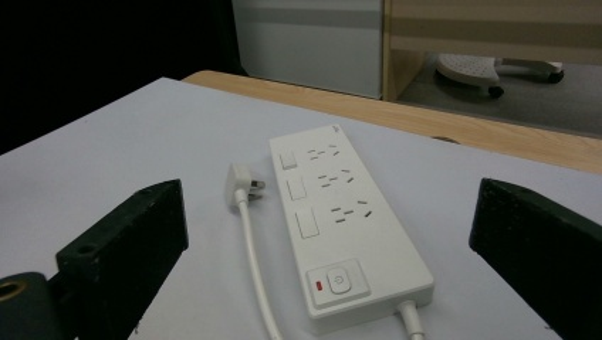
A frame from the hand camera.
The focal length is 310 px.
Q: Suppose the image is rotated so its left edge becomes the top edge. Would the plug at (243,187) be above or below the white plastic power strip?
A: above
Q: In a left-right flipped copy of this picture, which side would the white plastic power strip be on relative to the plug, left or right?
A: left
